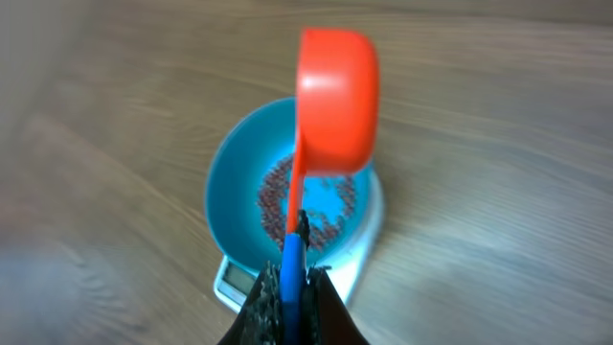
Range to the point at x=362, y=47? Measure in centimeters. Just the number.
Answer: 11.2
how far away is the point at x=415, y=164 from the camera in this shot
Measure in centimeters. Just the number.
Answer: 34.4
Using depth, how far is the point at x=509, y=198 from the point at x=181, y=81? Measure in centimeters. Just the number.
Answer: 52.9
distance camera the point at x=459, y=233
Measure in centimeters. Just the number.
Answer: 30.3
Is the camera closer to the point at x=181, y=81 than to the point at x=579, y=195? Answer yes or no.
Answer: no
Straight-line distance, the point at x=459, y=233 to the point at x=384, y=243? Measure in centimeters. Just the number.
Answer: 7.3
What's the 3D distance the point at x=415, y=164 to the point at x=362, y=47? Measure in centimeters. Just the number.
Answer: 25.6
